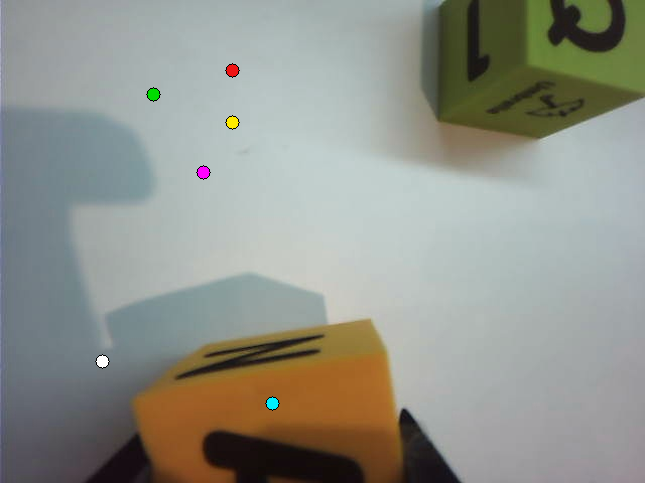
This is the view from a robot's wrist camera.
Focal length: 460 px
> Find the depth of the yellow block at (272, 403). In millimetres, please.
86 millimeters
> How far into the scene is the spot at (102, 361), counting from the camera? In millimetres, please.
139 millimeters
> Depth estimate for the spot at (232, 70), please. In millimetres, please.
160 millimeters
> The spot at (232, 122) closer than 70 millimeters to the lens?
No
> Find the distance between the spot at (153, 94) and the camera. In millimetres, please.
151 millimeters
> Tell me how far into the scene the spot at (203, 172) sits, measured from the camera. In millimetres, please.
153 millimeters
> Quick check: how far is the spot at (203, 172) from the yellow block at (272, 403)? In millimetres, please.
92 millimeters
